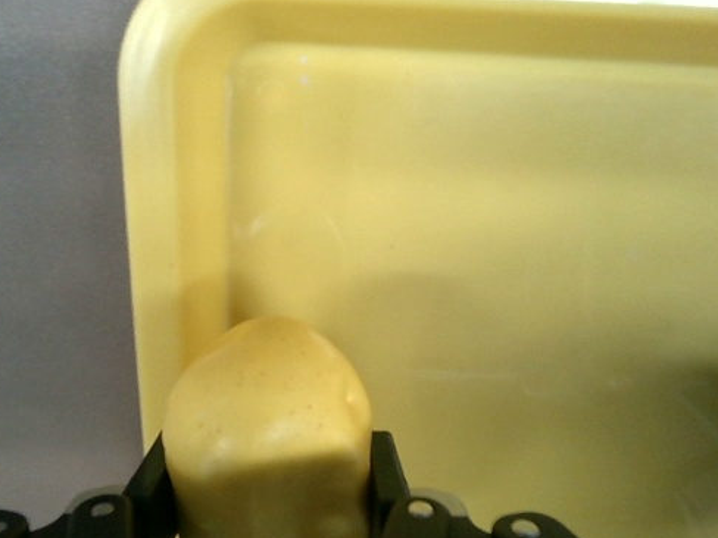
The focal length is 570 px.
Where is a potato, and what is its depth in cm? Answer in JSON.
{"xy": [264, 447], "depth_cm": 11.9}
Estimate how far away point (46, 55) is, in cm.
17.0
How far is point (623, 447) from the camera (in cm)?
20.2
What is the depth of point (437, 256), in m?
0.18
